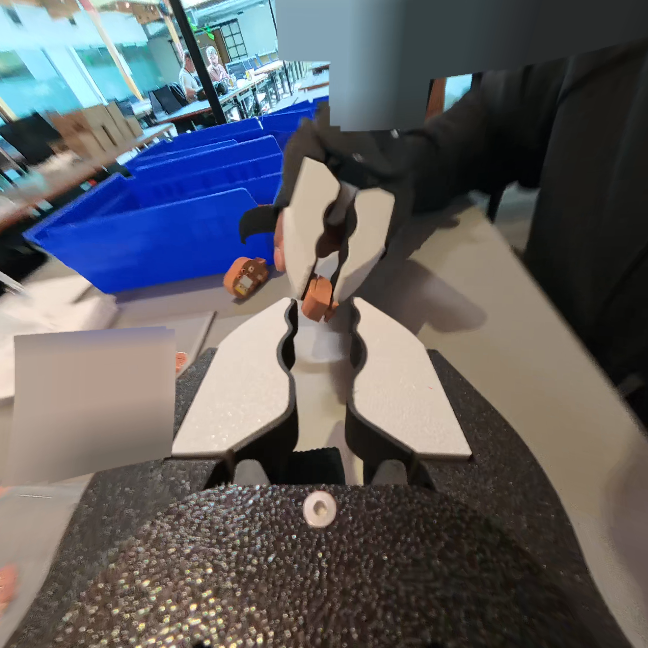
40 cm — is the grey table at pixel (491,315) closer than that to the camera? -> Yes.
please estimate depth for the spot at pixel (196,63) -> The estimated depth of the spot at pixel (196,63) from the camera is 116.2 cm.
What is the depth separation between the blue bins at pixel (158,224) and the spot at pixel (27,164), the farther of the two? -> Along the optical axis, the spot at pixel (27,164) is offset behind the blue bins at pixel (158,224) by 178.3 cm.
The spot at pixel (17,50) or the spot at pixel (410,142): which one is nearer the camera? -> Between the spot at pixel (17,50) and the spot at pixel (410,142), the one more in the foreground is the spot at pixel (410,142).
Tell me if the spot at pixel (140,215) is nearer to the camera than 40 cm. -> Yes.
Taking the spot at pixel (45,260) as the reference, how far behind it is the spot at pixel (234,102) in depth? -> The additional distance from the camera to the spot at pixel (234,102), beyond the spot at pixel (45,260), is 232.6 cm.
Give the 3D distance separating the blue bins at pixel (158,224) and the grey table at pixel (491,315). -> The distance separating the blue bins at pixel (158,224) and the grey table at pixel (491,315) is roughly 35.4 cm.
